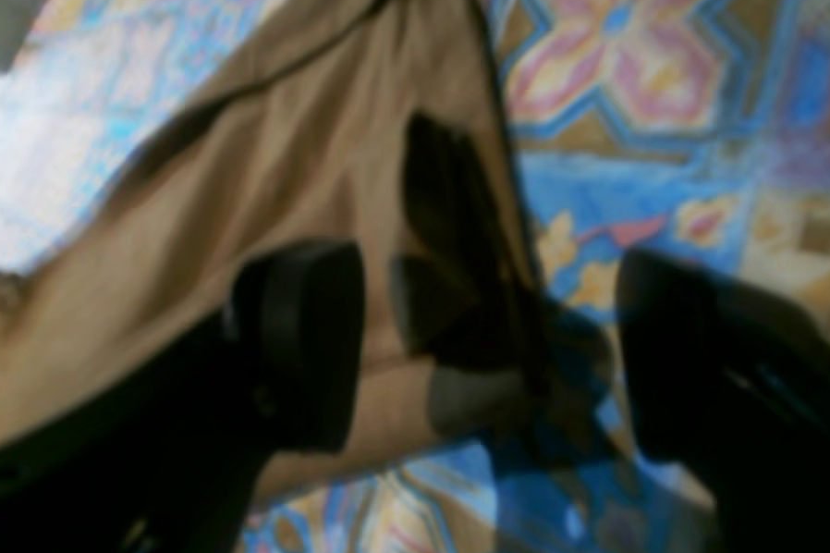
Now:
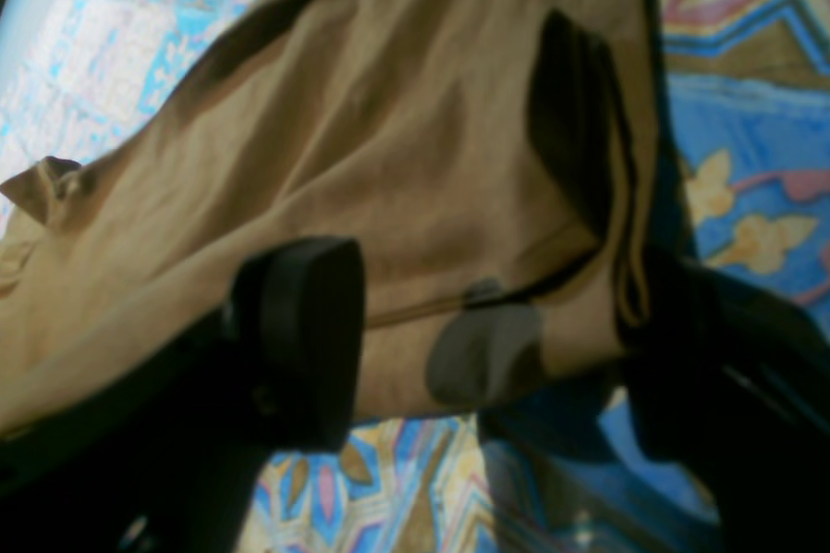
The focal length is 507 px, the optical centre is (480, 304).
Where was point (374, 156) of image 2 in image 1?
[282, 245]
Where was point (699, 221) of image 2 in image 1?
[551, 272]
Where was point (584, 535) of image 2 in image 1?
out of view
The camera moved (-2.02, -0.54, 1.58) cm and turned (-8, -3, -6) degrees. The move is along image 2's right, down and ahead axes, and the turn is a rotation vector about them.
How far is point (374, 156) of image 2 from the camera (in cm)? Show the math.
In image 1: (282, 245)
Lens distortion: small
With the camera's turn undone = (282, 245) rotated by (8, 3, 6) degrees = (318, 154)
Disparity in x = 318 − 374 = -56 px
Pixels from centre = 318 − 480 = -162 px
Depth = (focal length × move right − pixels from centre × move ahead) / disparity = (507 × (-2.02) − (-162) × 1.58) / (-56) = (-1024.14 − (-255.96)) / (-56) = -768.18 / (-56) = 13.7 cm
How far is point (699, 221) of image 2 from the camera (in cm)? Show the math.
In image 1: (551, 272)
Lens distortion: small
With the camera's turn undone = (551, 272) rotated by (8, 3, 6) degrees = (587, 209)
Disparity in x = 587 − 699 = -112 px
Pixels from centre = 587 − 480 = 107 px
Depth = (focal length × move right − pixels from centre × move ahead) / disparity = (507 × (-2.02) − 107 × 1.58) / (-112) = (-1024.14 − 169.06) / (-112) = -1193.2 / (-112) = 10.7 cm
